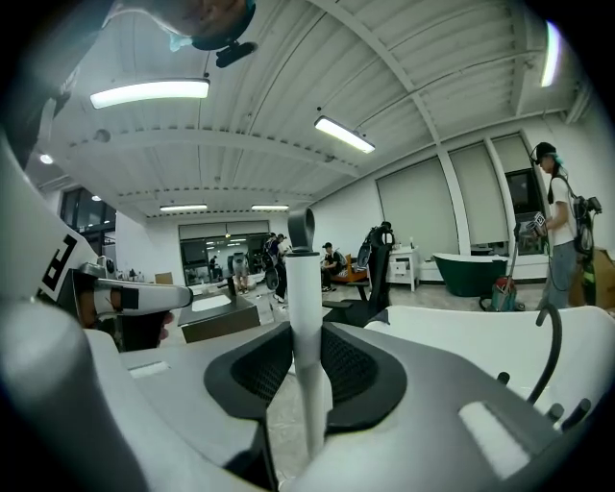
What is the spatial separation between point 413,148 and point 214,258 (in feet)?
19.976

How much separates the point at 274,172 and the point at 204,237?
331.4 centimetres

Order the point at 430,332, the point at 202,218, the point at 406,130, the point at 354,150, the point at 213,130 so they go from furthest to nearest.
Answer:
the point at 202,218 > the point at 354,150 > the point at 406,130 > the point at 213,130 > the point at 430,332

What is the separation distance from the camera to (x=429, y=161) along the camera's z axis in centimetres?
213.5

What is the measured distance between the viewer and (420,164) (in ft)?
7.500

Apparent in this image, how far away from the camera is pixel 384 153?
8.271 ft

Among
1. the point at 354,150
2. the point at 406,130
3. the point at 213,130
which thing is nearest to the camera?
the point at 213,130

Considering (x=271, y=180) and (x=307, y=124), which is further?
(x=271, y=180)

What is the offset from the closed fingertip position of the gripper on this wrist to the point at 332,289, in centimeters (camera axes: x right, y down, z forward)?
(58.3, 93.8, 327.5)

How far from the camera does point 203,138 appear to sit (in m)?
1.336

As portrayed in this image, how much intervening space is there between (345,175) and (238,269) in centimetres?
416.4

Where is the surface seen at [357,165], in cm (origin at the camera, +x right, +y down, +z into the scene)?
(116.7, -194.4, 301.4)

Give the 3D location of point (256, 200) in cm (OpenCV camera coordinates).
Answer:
(-156.1, -145.3, 408.1)

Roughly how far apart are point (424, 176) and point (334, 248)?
3.017 metres

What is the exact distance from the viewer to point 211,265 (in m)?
4.302

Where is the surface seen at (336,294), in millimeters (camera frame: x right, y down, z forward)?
(614, 982, 2977)

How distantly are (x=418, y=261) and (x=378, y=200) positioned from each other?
1667 mm

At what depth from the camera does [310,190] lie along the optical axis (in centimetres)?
419.6

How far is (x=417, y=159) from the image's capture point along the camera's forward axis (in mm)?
2277

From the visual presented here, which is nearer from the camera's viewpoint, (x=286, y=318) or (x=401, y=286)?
(x=286, y=318)

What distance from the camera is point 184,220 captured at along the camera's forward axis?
3.841m

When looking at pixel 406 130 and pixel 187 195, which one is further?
pixel 187 195

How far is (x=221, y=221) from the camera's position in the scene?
4522 millimetres

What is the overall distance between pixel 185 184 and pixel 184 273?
2985mm

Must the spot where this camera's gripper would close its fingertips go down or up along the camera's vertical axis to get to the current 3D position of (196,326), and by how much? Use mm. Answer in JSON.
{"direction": "down", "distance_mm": 365}

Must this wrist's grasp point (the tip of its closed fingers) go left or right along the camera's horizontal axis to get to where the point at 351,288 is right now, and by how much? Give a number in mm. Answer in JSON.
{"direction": "right", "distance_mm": 986}

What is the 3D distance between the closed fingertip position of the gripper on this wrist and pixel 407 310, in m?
1.002
